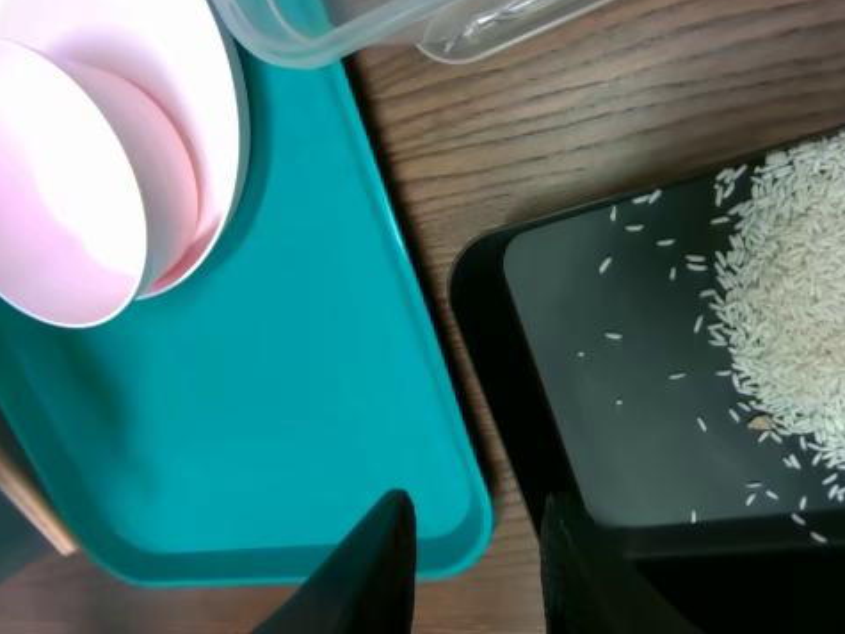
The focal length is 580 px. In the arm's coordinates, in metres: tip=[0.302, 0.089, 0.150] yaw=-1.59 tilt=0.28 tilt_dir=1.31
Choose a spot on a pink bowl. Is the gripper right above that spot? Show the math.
Pink bowl: at (50, 154)
Spot straight below the gripper: (579, 267)
Offset right in the picture ≈ -0.264 m
Offset up in the picture ≈ 0.039 m
Picture right, in the arm's axes = (cos(yaw), sin(yaw)) = (cos(-1.59), sin(-1.59)) = (-0.019, -1.000)
Picture up, in the arm's axes = (-sin(yaw), cos(yaw)) = (1.000, -0.019)
Move = offset right * picture right + offset up * picture up = -0.264 * (-0.019, -1.000) + 0.039 * (1.000, -0.019) = (0.044, 0.263) m
New position = tip + move = (0.302, 0.089) + (0.044, 0.263) = (0.346, 0.352) m
Length of the move = sqrt(0.044^2 + 0.263^2) = 0.267 m
Lined up (within 0.02 m)? 0.267 >= 0.02, so no
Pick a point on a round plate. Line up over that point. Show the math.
Round plate: at (150, 38)
Spot straight below the gripper: (579, 267)
Offset right in the picture ≈ -0.190 m
Offset up in the picture ≈ 0.089 m
Picture right, in the arm's axes = (cos(yaw), sin(yaw)) = (cos(-1.59), sin(-1.59)) = (-0.019, -1.000)
Picture up, in the arm's axes = (-sin(yaw), cos(yaw)) = (1.000, -0.019)
Move = offset right * picture right + offset up * picture up = -0.190 * (-0.019, -1.000) + 0.089 * (1.000, -0.019) = (0.093, 0.188) m
New position = tip + move = (0.302, 0.089) + (0.093, 0.188) = (0.395, 0.277) m
Length of the move = sqrt(0.093^2 + 0.188^2) = 0.210 m
Lined up already (within 0.02 m)? 0.210 >= 0.02, so no
